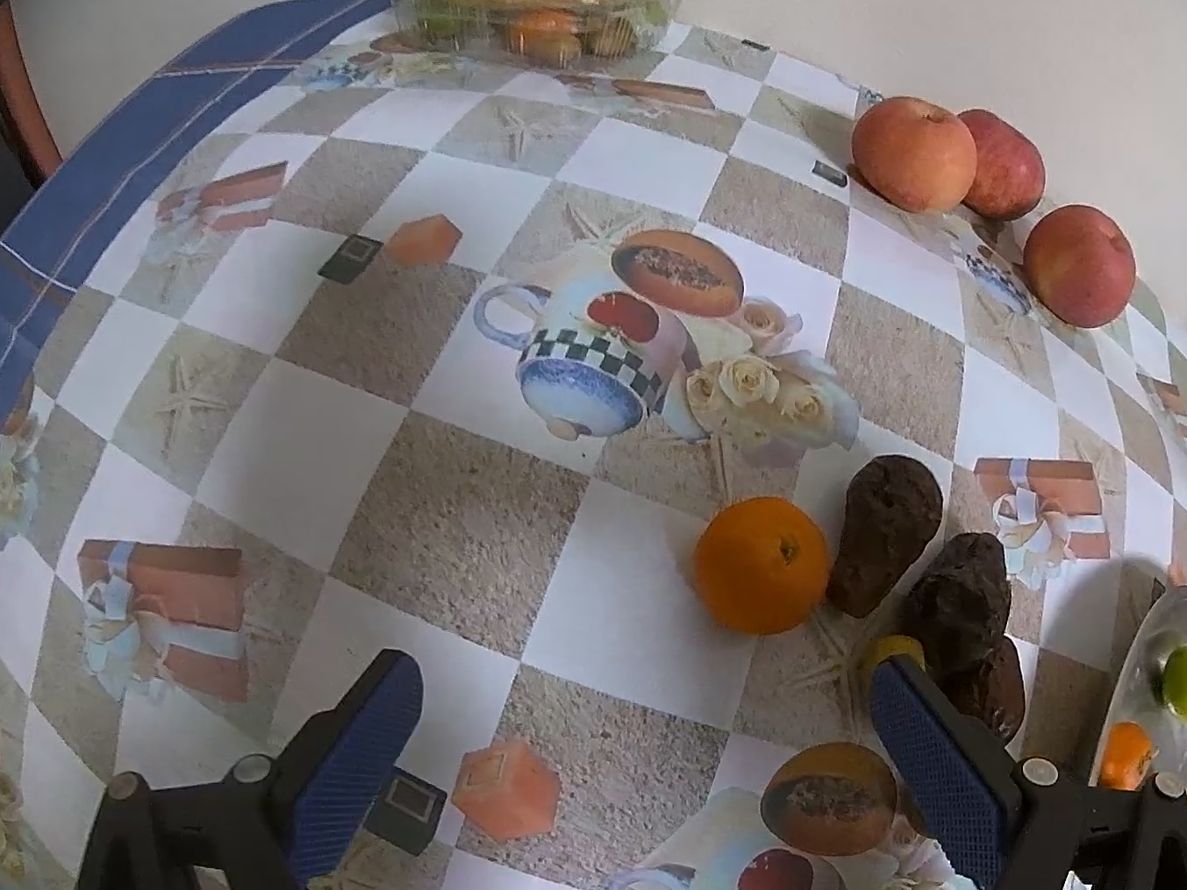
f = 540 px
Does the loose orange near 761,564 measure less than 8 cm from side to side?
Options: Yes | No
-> Yes
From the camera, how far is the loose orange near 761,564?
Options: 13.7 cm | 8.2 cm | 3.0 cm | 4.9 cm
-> 13.7 cm
